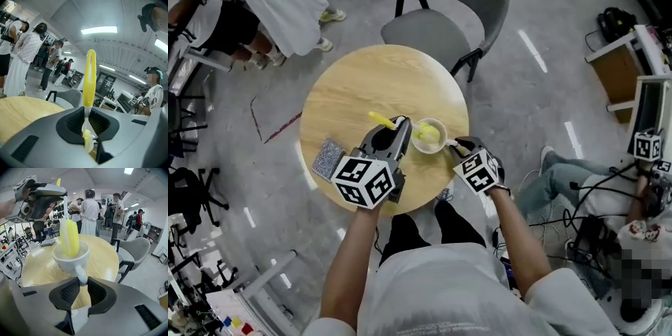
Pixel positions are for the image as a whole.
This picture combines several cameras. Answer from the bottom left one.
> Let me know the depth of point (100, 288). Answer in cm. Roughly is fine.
6 cm.
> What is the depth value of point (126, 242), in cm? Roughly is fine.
58 cm.
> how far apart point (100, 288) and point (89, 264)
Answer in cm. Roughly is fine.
13 cm.
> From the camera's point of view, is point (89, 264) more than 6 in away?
Yes.
